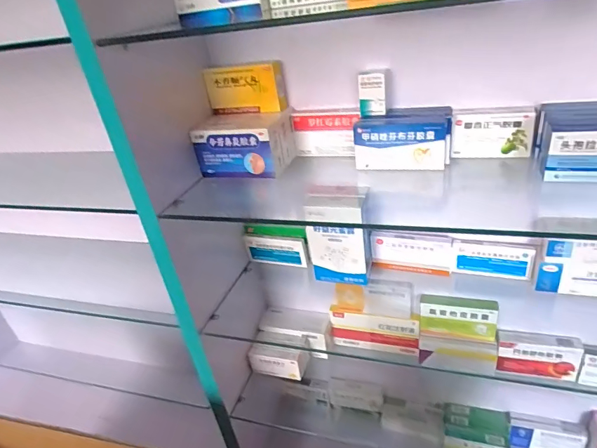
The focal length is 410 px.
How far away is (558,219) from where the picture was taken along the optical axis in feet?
2.084

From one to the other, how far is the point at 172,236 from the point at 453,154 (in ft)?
1.453

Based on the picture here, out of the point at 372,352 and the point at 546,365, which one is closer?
the point at 546,365

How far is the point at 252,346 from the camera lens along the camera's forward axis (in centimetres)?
88.8

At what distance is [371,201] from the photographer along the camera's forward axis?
0.733 meters

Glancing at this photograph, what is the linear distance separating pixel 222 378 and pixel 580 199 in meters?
0.721

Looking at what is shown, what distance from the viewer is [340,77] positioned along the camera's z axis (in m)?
0.737

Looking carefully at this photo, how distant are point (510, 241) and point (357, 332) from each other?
1.212 ft

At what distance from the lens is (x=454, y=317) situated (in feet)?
2.560

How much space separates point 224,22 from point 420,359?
0.721 metres

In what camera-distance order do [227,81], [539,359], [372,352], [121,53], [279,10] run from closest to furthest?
[121,53]
[279,10]
[227,81]
[539,359]
[372,352]

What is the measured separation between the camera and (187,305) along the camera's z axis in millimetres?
678

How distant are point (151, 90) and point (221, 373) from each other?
0.563 metres

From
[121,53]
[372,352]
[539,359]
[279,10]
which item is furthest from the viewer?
[372,352]

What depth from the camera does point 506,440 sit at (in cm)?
84.8

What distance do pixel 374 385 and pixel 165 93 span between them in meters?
0.778

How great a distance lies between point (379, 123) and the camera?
62.3 cm

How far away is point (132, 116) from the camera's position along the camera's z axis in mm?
542

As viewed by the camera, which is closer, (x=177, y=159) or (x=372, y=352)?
(x=177, y=159)

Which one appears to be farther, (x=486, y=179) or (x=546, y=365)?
(x=546, y=365)

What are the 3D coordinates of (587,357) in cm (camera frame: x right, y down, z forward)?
(53.0, 24.5, 73.5)

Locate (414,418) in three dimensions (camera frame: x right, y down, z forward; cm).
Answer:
(27.1, 45.4, 95.1)

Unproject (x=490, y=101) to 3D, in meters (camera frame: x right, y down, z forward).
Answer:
(0.333, -0.213, 0.702)
